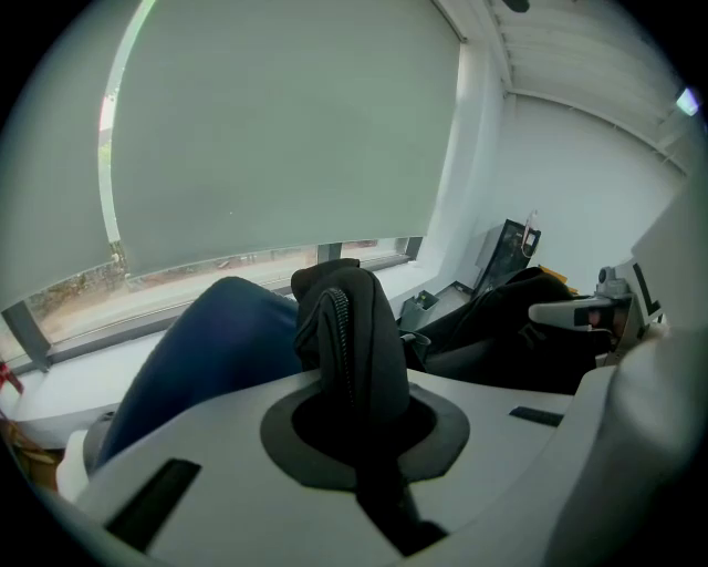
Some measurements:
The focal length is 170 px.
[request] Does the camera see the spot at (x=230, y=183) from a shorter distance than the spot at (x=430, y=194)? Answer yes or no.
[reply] yes
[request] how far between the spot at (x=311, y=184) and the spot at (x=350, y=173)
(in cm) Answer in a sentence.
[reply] The straight-line distance between the spot at (x=311, y=184) and the spot at (x=350, y=173) is 17.4 centimeters.
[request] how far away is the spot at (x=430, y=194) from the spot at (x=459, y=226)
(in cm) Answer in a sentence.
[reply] Measured in 3D, the distance from the spot at (x=459, y=226) to the spot at (x=430, y=194) is 37.4 centimeters.
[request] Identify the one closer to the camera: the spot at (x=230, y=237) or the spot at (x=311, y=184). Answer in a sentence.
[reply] Of the spot at (x=230, y=237) and the spot at (x=311, y=184), nearest the camera position is the spot at (x=230, y=237).
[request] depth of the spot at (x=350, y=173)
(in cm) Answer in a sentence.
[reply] The picture puts the spot at (x=350, y=173) at a depth of 59.5 centimeters.
